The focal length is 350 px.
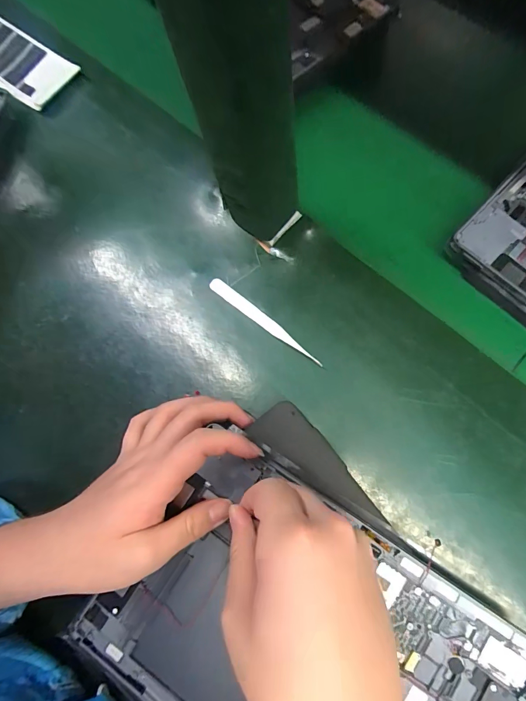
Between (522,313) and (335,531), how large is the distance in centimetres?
22.0

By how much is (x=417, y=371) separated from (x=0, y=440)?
34.1 cm

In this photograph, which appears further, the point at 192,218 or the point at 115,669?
the point at 192,218

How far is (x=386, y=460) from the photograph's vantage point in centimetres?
23.7

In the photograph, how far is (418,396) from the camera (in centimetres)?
24.8

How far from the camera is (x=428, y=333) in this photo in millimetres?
262

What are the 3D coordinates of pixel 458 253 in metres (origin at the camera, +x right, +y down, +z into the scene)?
(0.151, -0.072, 0.255)

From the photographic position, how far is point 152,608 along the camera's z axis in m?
0.228

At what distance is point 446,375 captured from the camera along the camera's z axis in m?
0.248

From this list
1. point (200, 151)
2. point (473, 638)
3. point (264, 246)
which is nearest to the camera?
point (473, 638)

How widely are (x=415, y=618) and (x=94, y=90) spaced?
1.787ft

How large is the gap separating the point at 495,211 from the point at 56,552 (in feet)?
1.232

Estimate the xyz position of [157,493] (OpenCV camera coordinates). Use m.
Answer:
(-0.059, 0.086, 0.208)

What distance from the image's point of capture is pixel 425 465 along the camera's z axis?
234 millimetres

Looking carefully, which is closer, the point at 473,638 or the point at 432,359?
the point at 473,638

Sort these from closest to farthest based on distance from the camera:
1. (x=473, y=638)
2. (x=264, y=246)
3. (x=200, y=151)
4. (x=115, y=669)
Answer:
(x=473, y=638)
(x=115, y=669)
(x=264, y=246)
(x=200, y=151)

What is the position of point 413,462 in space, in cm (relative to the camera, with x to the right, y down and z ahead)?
(11.1, 8.3, 23.5)

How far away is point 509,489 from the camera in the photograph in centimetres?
21.8

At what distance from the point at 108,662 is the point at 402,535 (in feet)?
0.679

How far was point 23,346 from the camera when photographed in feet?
1.081

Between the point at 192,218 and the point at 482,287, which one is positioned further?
the point at 192,218

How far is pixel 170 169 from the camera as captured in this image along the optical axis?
0.349 meters

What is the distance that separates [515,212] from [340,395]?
197mm
